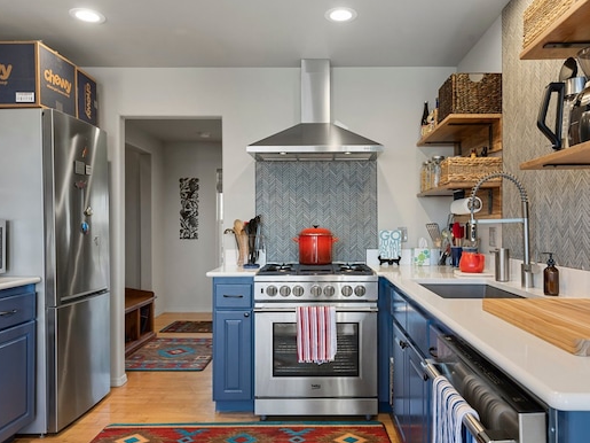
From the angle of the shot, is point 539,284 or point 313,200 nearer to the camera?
point 539,284

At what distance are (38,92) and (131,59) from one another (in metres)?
0.87

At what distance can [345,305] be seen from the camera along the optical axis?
2873 mm

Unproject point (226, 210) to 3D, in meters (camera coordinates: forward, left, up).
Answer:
(3.62, 0.53, 0.08)

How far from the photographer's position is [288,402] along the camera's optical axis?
9.42ft

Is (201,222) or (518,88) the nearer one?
(518,88)

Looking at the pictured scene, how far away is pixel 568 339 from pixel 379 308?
6.24 feet

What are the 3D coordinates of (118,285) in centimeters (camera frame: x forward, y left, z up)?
(360, 134, -49)

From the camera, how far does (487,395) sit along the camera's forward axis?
103cm

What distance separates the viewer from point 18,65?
109 inches

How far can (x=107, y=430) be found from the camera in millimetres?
2765

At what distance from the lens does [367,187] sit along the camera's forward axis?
11.8ft

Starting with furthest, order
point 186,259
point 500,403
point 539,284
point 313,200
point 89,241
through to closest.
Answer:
point 186,259 → point 313,200 → point 89,241 → point 539,284 → point 500,403

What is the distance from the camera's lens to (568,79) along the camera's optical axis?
5.39 ft

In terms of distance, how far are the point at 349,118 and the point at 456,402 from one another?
2.79 metres

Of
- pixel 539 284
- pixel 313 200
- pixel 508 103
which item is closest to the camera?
pixel 539 284

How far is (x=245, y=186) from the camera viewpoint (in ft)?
11.9

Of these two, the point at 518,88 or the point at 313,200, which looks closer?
the point at 518,88

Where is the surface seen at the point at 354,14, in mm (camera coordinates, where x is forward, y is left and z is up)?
(2689, -347, 1197)

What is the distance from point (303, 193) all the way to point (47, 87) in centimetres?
181

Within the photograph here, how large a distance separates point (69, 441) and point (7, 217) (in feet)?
4.25

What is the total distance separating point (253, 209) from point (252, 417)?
1.49 meters

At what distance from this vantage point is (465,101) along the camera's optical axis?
8.80ft
